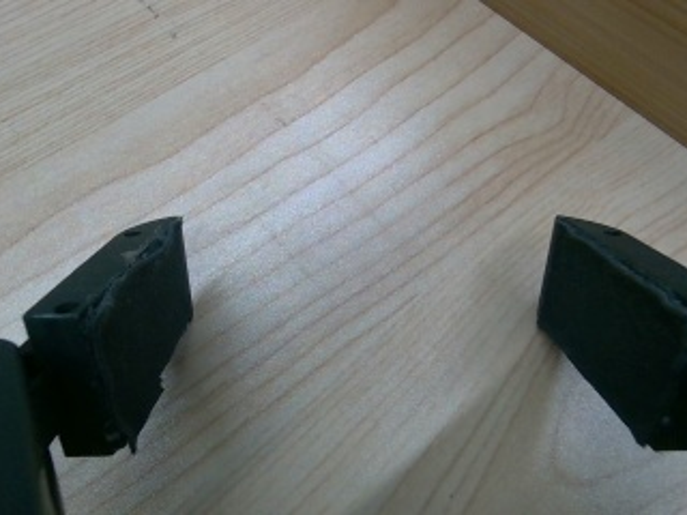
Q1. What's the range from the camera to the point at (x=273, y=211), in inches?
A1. approx. 4.4 inches

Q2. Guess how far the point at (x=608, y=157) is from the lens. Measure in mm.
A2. approx. 121 millimeters

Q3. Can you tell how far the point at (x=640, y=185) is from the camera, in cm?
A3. approx. 11.8 centimeters

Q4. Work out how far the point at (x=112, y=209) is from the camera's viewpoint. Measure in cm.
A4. approx. 11.0 centimeters

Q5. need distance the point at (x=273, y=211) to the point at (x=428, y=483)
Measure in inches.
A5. approx. 2.6 inches

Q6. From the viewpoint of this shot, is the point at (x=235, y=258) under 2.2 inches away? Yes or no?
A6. no

